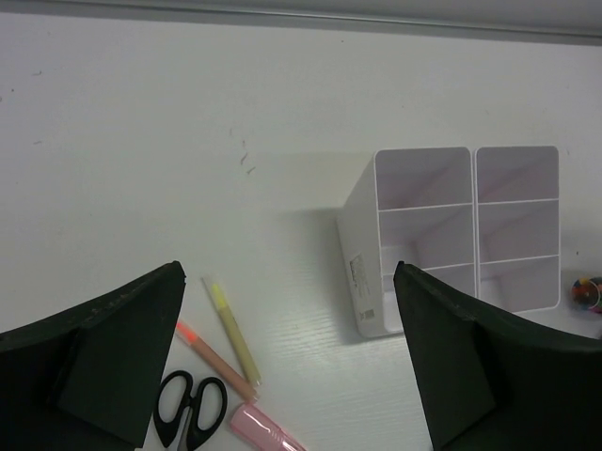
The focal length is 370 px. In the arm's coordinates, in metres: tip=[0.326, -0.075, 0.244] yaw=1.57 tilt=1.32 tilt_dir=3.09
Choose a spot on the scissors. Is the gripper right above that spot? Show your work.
Scissors: pixel (198, 436)
Going straight down, the gripper lands at: (252, 347)
Offset right in the image ≈ -0.044 m
Offset up in the image ≈ -0.076 m
Image right, in the arm's axes = (cos(yaw), sin(yaw)) = (cos(1.57), sin(1.57)) = (0.001, 1.000)
Image up, in the arm's axes = (-sin(yaw), cos(yaw)) = (-1.000, 0.001)
Move = offset right × image right + offset up × image up = -0.044 × (0.001, 1.000) + (-0.076) × (-1.000, 0.001) = (0.076, -0.044) m
Target = tip + move = (0.326, -0.075) + (0.076, -0.044) = (0.402, -0.119) m
Length of the move = √(0.076² + (-0.044)²) = 0.088 m
Lined up (within 0.02 m)? 0.088 ≥ 0.02, so no
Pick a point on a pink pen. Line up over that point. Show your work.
Pink pen: pixel (249, 422)
Going straight down, the gripper lands at: (252, 347)
Offset right in the image ≈ 0.000 m
Offset up in the image ≈ -0.066 m
Image right, in the arm's axes = (cos(yaw), sin(yaw)) = (cos(1.57), sin(1.57)) = (0.001, 1.000)
Image up, in the arm's axes = (-sin(yaw), cos(yaw)) = (-1.000, 0.001)
Move = offset right × image right + offset up × image up = 0.000 × (0.001, 1.000) + (-0.066) × (-1.000, 0.001) = (0.066, 0.000) m
Target = tip + move = (0.326, -0.075) + (0.066, 0.000) = (0.392, -0.075) m
Length of the move = √(0.066² + 0.000²) = 0.066 m
Lined up to begin with (within 0.02 m)? 0.066 ≥ 0.02, so no
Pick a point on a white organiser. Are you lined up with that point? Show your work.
White organiser: pixel (408, 210)
Going straight down, the gripper lands at: (252, 347)
Offset right in the image ≈ 0.122 m
Offset up in the image ≈ 0.101 m
Image right, in the arm's axes = (cos(yaw), sin(yaw)) = (cos(1.57), sin(1.57)) = (0.001, 1.000)
Image up, in the arm's axes = (-sin(yaw), cos(yaw)) = (-1.000, 0.001)
Move = offset right × image right + offset up × image up = 0.122 × (0.001, 1.000) + 0.101 × (-1.000, 0.001) = (-0.101, 0.122) m
Target = tip + move = (0.326, -0.075) + (-0.101, 0.122) = (0.225, 0.047) m
Length of the move = √((-0.101)² + 0.122²) = 0.158 m
Lined up (within 0.02 m)? 0.158 ≥ 0.02, so no
